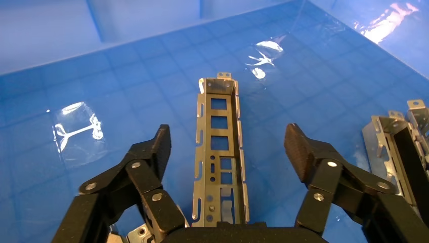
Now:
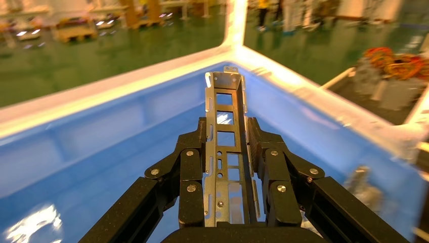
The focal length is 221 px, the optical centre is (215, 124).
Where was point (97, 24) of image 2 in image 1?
out of view
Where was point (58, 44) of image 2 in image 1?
out of view
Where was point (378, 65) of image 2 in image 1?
out of view
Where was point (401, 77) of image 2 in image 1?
out of view
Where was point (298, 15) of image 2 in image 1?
out of view
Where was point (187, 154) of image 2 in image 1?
on the gripper
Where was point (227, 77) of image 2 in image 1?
moved
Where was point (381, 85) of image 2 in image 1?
out of view
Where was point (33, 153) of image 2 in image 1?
[64, 16]
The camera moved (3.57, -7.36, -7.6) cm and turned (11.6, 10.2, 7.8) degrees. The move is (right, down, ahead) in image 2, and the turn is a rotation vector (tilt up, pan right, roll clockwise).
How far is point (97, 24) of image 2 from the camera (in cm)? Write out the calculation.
Match in image 1: out of view, so can't triangulate
Estimated depth ≈ 371.0 cm
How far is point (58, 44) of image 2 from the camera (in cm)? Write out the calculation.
Match in image 1: out of view, so can't triangulate
Estimated depth ≈ 311.9 cm
